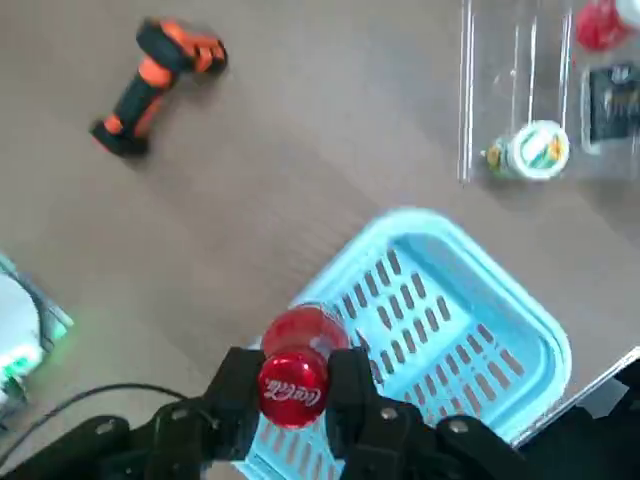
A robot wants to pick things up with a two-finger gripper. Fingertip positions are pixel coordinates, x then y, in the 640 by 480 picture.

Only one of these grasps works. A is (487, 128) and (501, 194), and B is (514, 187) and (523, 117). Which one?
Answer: B

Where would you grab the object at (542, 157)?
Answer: [[522, 117], [533, 188]]

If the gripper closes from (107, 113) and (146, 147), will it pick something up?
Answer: No

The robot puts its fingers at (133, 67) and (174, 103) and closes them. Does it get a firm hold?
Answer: Yes

